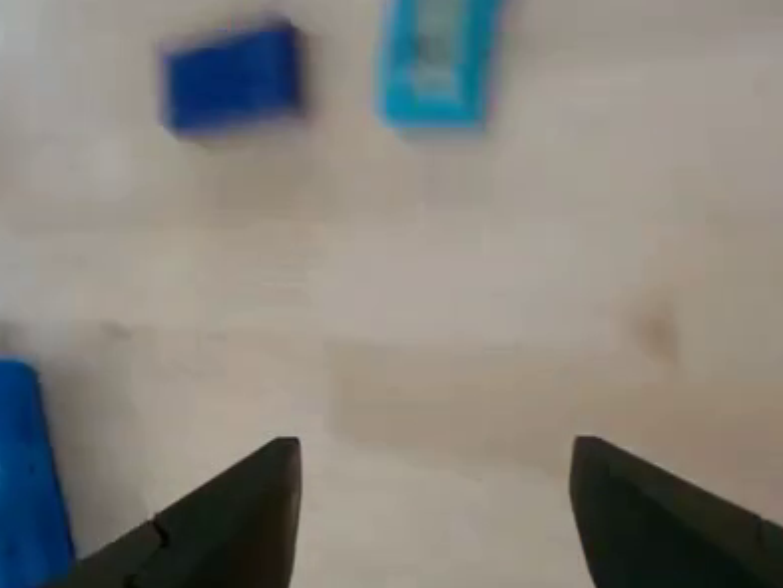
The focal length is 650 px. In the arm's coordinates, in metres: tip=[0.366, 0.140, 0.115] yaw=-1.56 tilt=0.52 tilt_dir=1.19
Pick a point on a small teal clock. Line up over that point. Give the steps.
Small teal clock: at (423, 60)
Spot straight below the gripper: (590, 355)
Error right in the picture ≈ -0.061 m
Error up in the picture ≈ 0.100 m
Picture right, in the arm's axes = (cos(yaw), sin(yaw)) = (cos(-1.56), sin(-1.56)) = (0.011, -1.000)
Picture up, in the arm's axes = (-sin(yaw), cos(yaw)) = (1.000, 0.011)
Move = error right × picture right + error up × picture up = -0.061 × (0.011, -1.000) + 0.100 × (1.000, 0.011) = (0.099, 0.062) m
Goal = tip + move = (0.366, 0.140) + (0.099, 0.062) = (0.465, 0.202) m
Distance to move = √(0.099² + 0.062²) = 0.117 m
Already lined up (within 0.02 m)? 0.117 ≥ 0.02, so no
